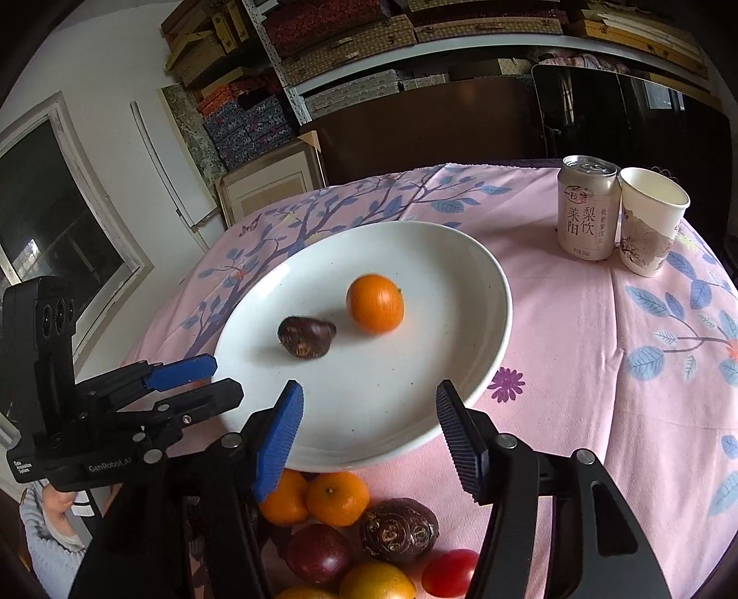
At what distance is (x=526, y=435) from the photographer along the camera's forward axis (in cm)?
14.2

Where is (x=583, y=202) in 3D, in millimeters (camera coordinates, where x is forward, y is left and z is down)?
(178, -180, -95)

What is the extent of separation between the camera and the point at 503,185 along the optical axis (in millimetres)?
347

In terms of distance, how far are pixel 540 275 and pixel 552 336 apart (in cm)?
6.9

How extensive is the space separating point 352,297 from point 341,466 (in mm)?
121

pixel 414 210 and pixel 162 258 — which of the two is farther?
pixel 162 258

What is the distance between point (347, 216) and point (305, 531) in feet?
1.336

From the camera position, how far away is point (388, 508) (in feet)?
0.405

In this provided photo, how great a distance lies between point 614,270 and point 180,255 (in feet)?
5.155

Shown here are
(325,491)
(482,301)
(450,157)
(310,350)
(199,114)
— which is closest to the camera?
(325,491)

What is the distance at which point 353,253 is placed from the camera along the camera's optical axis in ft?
1.018

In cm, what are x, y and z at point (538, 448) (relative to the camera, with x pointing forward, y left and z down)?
(13.3, -9.9, 7.9)

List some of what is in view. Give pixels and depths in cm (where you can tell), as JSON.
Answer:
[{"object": "dark chestnut-like fruit", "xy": [307, 341], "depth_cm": 22.7}, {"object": "worktop", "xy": [623, 415]}, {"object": "white plate", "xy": [466, 406]}]

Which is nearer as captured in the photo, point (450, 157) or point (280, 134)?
point (450, 157)

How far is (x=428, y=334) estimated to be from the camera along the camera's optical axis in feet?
0.706

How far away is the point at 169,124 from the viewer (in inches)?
36.42

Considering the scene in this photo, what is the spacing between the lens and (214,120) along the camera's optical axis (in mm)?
1093

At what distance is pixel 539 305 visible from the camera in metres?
0.202
